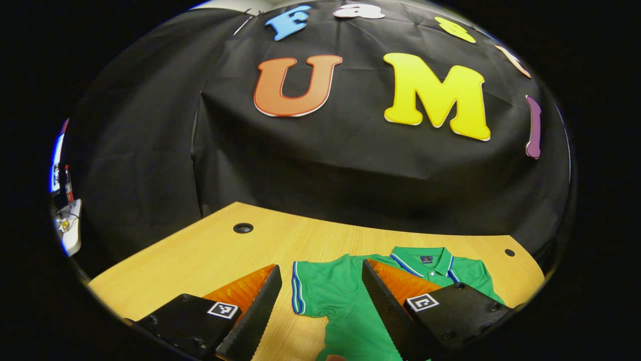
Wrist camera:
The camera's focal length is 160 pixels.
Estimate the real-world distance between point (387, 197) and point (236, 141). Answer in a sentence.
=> The segment joining point (387, 197) and point (236, 141) has a length of 21.9 in.
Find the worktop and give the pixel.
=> (200, 256)
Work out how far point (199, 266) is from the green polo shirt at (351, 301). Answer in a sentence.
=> The estimated distance from the green polo shirt at (351, 301) to point (199, 266) is 11.0 in.
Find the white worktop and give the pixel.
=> I don't see any white worktop in this image.
